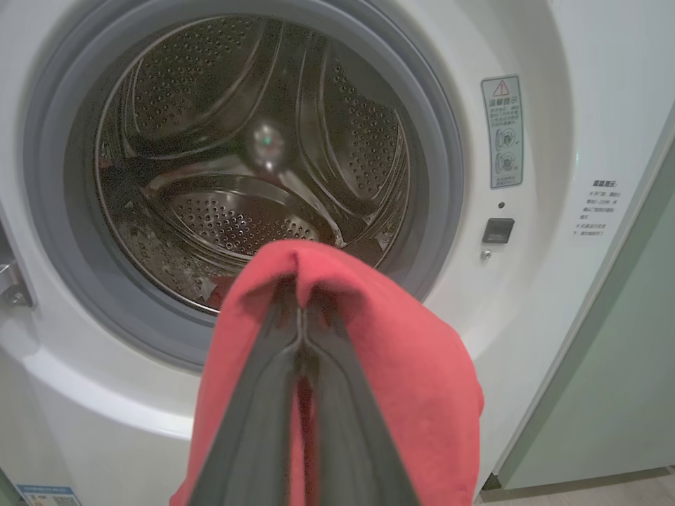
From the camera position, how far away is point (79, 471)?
0.38m

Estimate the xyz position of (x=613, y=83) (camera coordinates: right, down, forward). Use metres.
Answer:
(0.185, -0.114, 0.235)

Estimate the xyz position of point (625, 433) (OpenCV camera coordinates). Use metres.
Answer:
(0.389, 0.244, 0.484)

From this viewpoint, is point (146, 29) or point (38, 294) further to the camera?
point (38, 294)

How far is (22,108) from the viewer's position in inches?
8.15

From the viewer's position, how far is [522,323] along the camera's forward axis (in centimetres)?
33.6

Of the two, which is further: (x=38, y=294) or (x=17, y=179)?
(x=38, y=294)

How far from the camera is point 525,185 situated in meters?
0.28

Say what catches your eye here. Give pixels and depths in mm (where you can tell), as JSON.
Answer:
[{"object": "perforated steel drum", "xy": [251, 176]}, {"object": "grey rubber gasket", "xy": [442, 161], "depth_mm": 264}]

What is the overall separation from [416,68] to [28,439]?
515 millimetres

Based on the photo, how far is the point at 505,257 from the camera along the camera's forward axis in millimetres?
317

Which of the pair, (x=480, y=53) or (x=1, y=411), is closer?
(x=480, y=53)

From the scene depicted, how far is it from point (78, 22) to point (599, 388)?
0.59 meters

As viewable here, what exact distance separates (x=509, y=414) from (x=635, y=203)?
0.26 metres

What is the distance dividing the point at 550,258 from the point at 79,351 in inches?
17.06

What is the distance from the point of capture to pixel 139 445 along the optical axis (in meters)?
0.36

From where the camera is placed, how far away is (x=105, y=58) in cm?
19.9

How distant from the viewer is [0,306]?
272mm
